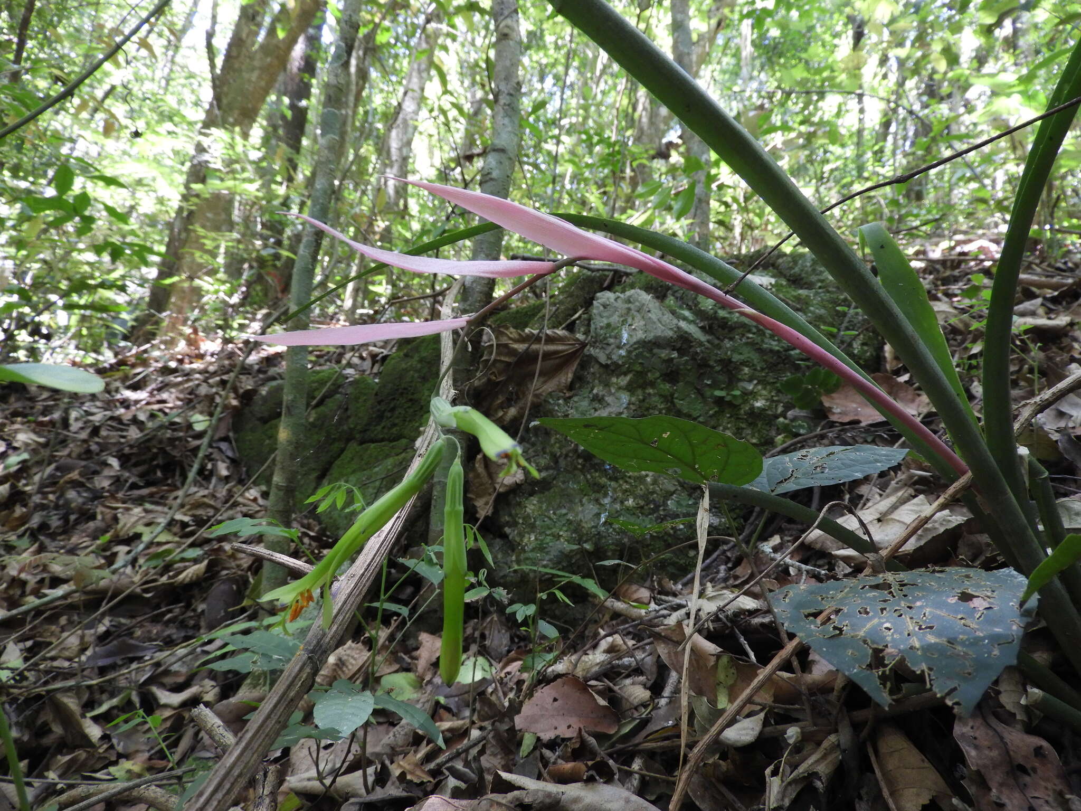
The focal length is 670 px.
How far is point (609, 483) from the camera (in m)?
0.538
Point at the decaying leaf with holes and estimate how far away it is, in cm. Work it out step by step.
Position in the image: (914, 628)
Opposite edges: (780, 620), (1023, 631)
Size in pixels = sqrt((1023 - 780)^2 + (631 - 620)^2) = 243 px
Real size ≈ 7.4 cm
Depth = focal length * real size / size in pixels = 670 * 7.4 / 243 = 20.4 cm
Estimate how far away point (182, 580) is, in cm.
67.0
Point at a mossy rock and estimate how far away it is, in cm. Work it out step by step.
Position in the image: (658, 379)
Opposite edges: (512, 581), (814, 263)
Size in pixels = sqrt((814 - 512)^2 + (581 - 263)^2) = 439 px
Real size ≈ 38.0 cm
Depth = focal length * real size / size in pixels = 670 * 38.0 / 439 = 58.0 cm
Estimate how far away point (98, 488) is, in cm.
87.0
